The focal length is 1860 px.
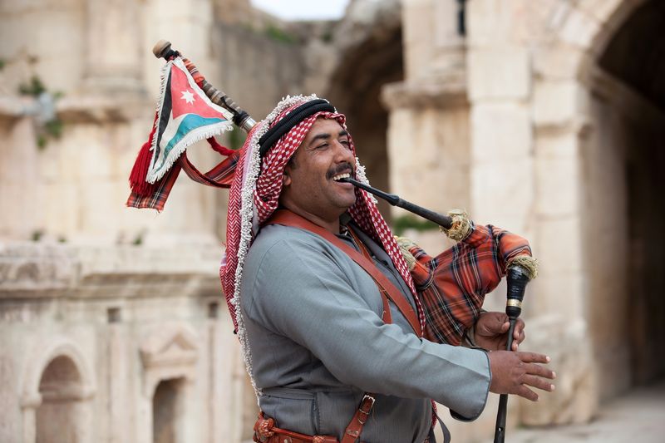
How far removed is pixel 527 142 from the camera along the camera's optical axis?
54.3 ft

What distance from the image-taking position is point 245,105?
23.0 m

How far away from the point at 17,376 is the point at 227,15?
16.5m

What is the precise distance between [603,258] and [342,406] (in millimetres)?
13957

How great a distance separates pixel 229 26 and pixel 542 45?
259 inches

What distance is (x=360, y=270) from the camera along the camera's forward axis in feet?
16.4

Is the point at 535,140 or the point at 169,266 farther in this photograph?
the point at 535,140

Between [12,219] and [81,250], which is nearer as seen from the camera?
[81,250]

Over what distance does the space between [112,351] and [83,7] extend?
30.1 ft

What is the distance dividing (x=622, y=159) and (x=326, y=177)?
15.3 meters

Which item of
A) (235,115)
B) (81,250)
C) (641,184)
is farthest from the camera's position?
(641,184)

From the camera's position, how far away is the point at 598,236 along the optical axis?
1820cm

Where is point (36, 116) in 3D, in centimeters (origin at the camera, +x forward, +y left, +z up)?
(1712, 273, 96)

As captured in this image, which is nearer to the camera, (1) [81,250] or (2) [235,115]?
(2) [235,115]

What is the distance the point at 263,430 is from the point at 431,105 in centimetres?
1281

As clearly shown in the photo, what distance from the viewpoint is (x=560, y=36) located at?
54.8 feet

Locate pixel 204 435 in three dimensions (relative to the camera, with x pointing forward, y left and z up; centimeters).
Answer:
(1004, 69, -115)

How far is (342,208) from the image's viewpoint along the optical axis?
505 cm

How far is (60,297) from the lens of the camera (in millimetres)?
8309

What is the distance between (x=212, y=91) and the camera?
19.3 feet

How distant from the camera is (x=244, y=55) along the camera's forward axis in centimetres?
2300

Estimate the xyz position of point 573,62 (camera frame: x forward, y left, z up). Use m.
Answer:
(16.60, -2.15, 1.42)

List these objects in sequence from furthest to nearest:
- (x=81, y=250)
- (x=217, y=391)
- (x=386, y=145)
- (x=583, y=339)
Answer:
(x=386, y=145) → (x=583, y=339) → (x=217, y=391) → (x=81, y=250)
